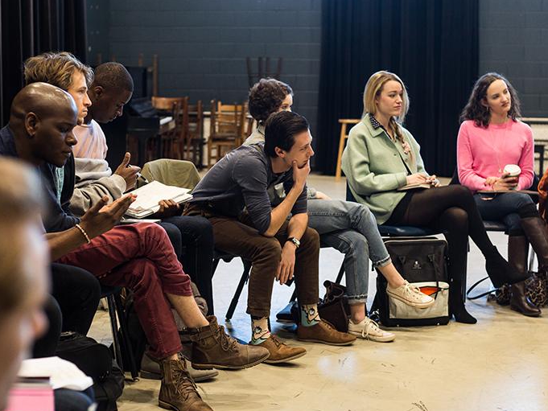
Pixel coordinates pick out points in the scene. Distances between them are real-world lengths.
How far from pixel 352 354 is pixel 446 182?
6.60 m

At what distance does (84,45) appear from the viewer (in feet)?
17.5

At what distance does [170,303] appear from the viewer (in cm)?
294

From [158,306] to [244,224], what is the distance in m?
0.79

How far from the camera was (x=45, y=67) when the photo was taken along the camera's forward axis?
327 centimetres

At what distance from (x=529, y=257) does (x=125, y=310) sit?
244 centimetres

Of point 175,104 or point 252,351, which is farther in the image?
point 175,104

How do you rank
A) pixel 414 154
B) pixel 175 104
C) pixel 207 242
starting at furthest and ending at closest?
pixel 175 104, pixel 414 154, pixel 207 242

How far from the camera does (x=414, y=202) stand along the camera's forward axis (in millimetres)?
4003

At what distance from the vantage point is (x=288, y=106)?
392 centimetres

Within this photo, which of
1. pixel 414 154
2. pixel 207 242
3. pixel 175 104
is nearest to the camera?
pixel 207 242

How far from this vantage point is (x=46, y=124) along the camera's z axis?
2.58m

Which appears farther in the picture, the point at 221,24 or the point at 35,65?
the point at 221,24

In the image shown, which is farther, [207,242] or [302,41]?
[302,41]

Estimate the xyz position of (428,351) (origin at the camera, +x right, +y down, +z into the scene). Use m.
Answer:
(0.62, 0.58, 3.52)

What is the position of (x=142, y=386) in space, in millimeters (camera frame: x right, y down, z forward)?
(-459, 629, 3072)

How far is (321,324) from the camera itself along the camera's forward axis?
11.9 ft

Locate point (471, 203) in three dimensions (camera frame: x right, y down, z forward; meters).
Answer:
(0.90, -0.01, 4.01)

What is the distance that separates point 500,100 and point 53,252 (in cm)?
268

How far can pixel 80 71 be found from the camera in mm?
3310

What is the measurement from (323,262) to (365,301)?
64.7 inches

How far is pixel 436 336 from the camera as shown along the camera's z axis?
147 inches

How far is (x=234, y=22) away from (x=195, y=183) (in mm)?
7053
